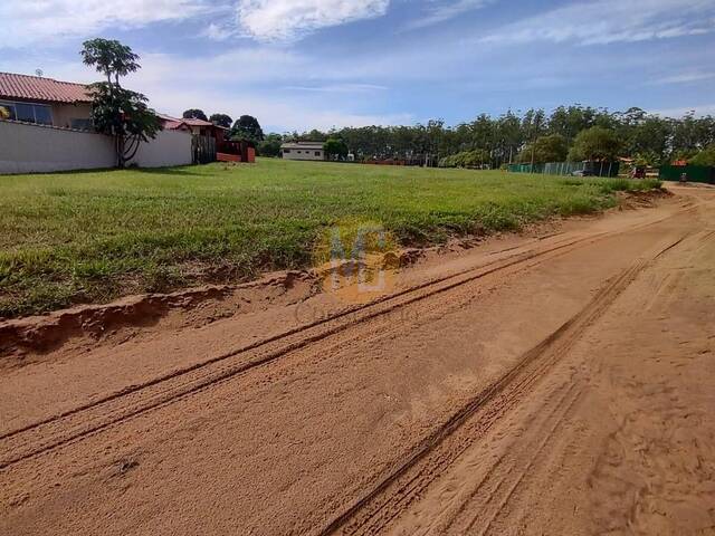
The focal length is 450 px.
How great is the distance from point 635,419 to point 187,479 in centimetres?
272

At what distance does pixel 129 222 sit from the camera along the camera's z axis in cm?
625

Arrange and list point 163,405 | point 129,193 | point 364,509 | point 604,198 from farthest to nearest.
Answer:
point 604,198 → point 129,193 → point 163,405 → point 364,509

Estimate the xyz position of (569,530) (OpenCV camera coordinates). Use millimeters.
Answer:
(975, 1211, 2080)

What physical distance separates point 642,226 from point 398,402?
10.2 m

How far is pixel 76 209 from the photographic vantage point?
7039 mm

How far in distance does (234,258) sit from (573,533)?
4114mm

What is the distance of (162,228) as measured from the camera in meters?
5.96

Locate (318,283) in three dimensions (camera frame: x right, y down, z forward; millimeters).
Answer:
(-437, 171, 5121)

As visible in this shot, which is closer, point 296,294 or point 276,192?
point 296,294

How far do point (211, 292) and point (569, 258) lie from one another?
5458 mm

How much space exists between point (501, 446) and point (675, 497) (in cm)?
85

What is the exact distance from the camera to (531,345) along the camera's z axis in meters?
3.91

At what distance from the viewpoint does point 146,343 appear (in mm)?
3611

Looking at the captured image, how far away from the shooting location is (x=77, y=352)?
3.43 m

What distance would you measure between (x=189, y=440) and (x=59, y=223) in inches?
189

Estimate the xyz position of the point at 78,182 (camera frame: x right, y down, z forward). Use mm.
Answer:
(-7220, -2214, 11703)

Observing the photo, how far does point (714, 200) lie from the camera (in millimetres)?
19172

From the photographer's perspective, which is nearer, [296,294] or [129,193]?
[296,294]

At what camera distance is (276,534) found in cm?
204

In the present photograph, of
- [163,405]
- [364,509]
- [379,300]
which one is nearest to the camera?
[364,509]

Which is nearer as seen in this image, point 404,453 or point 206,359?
point 404,453

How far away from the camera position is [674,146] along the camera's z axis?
243 feet
